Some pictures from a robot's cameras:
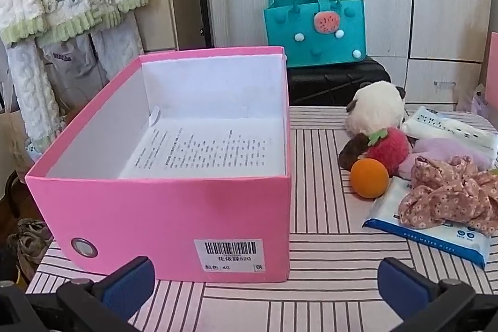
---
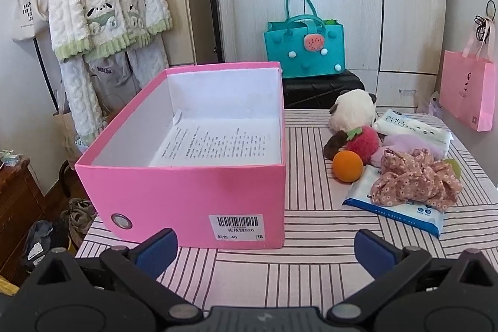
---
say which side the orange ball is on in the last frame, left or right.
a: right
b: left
a
